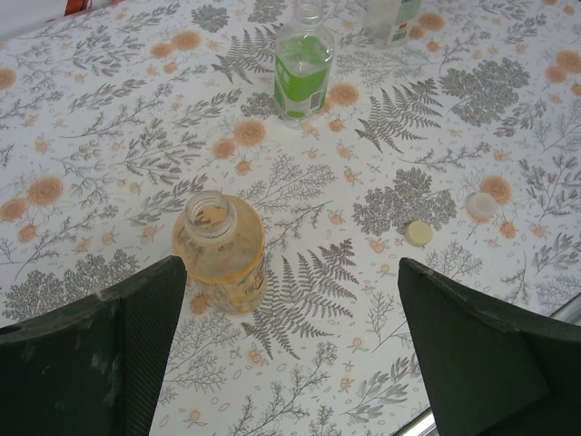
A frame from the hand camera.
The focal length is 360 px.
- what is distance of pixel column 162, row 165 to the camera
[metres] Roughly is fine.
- approximately 0.45 meters
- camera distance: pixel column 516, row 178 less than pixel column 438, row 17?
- yes
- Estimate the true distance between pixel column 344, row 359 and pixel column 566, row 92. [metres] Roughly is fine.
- approximately 0.51 meters
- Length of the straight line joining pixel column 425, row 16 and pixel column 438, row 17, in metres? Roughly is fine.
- approximately 0.02 meters
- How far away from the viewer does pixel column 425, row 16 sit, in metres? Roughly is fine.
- approximately 0.57 meters
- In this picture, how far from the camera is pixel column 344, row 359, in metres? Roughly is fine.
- approximately 0.37 meters
